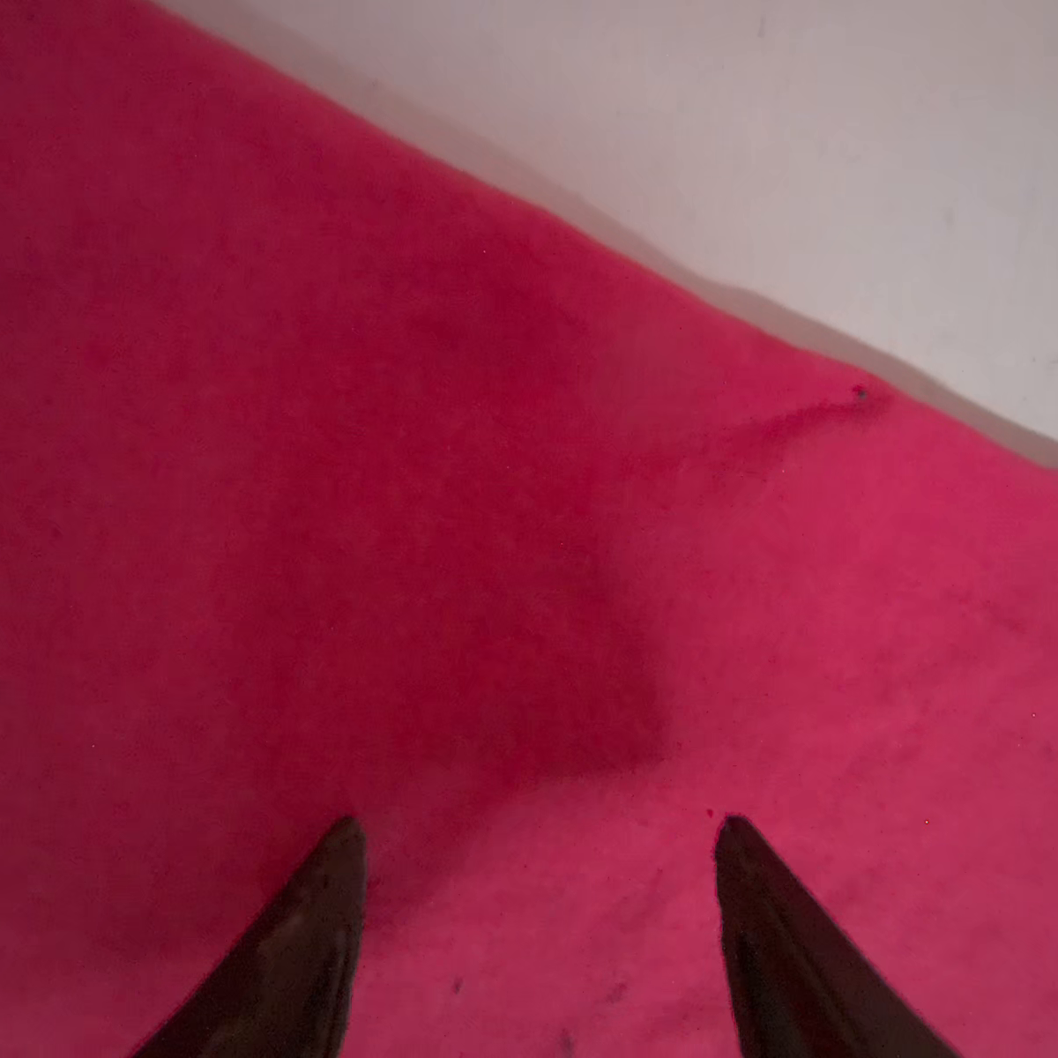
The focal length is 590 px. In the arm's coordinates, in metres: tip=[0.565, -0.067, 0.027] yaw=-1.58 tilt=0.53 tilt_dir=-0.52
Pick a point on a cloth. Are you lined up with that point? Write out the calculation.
Cloth: pixel (244, 497)
Spot straight below the gripper: (520, 834)
Error right in the image ≈ -0.043 m
Error up in the image ≈ 0.055 m
Image right, in the arm's axes = (cos(yaw), sin(yaw)) = (cos(-1.58), sin(-1.58)) = (-0.009, -1.000)
Image up, in the arm's axes = (-sin(yaw), cos(yaw)) = (1.000, -0.009)
Move = error right × image right + error up × image up = -0.043 × (-0.009, -1.000) + 0.055 × (1.000, -0.009) = (0.055, 0.043) m
Goal = tip + move = (0.565, -0.067) + (0.055, 0.043) = (0.620, -0.024) m
Distance to move = √(0.055² + 0.043²) = 0.070 m
Lined up (within 0.02 m)? 0.070 ≥ 0.02, so no
